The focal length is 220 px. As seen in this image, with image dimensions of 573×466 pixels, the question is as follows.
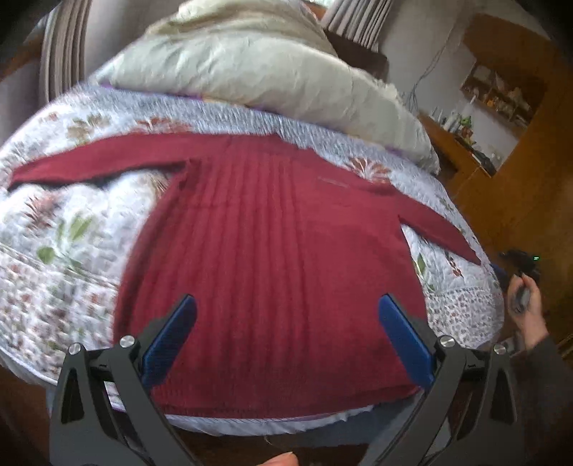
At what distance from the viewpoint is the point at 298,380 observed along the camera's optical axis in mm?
213

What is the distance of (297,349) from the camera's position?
0.760 ft

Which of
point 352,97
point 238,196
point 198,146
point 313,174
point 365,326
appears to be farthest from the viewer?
point 352,97

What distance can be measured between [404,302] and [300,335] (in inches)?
7.80

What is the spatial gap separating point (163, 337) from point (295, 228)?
292mm

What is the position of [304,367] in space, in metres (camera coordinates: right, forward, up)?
(0.019, 0.223, -0.152)

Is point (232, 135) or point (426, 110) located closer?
point (232, 135)

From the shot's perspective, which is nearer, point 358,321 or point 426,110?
point 358,321

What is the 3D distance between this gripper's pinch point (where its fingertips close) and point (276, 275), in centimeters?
15.4

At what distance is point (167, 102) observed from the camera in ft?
1.697

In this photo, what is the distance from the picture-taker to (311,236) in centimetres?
35.1

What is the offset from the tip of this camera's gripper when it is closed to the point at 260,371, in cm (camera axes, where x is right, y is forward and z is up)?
(-3.0, 7.5, -11.1)

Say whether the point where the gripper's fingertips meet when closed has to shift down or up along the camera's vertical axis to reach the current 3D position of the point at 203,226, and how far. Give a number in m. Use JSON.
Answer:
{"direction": "up", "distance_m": 0.049}

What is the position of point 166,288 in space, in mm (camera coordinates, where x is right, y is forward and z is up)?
(-136, 216, -58)

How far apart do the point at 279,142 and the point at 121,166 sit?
393 mm

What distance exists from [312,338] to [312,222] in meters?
0.195

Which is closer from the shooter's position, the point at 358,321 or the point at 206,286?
the point at 206,286

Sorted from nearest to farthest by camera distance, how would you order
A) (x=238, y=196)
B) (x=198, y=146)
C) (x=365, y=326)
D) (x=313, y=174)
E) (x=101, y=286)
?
(x=101, y=286) → (x=365, y=326) → (x=238, y=196) → (x=198, y=146) → (x=313, y=174)

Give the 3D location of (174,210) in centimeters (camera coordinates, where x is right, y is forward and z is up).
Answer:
(-16.4, 28.8, 3.7)

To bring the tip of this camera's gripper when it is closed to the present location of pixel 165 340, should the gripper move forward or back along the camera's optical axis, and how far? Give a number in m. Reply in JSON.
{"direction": "back", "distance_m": 0.057}

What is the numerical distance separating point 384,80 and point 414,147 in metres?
1.487

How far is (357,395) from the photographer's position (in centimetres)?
23.4

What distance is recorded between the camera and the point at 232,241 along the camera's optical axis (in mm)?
292

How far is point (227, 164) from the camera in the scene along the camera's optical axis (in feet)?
1.329

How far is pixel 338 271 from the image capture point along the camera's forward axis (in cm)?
32.1

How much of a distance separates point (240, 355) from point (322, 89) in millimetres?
777

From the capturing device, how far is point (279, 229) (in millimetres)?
337
